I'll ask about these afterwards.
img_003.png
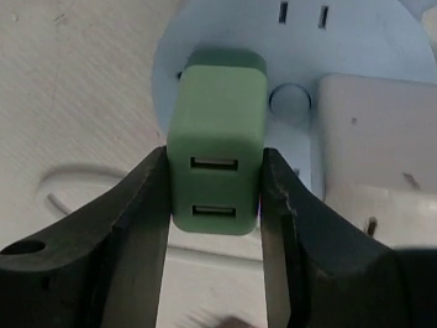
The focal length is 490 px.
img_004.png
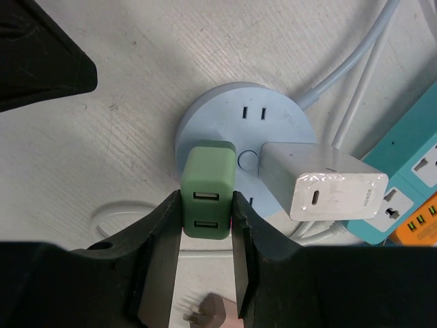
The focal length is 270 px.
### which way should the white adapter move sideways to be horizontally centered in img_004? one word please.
Left.

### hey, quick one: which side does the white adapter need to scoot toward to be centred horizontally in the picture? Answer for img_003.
Left.

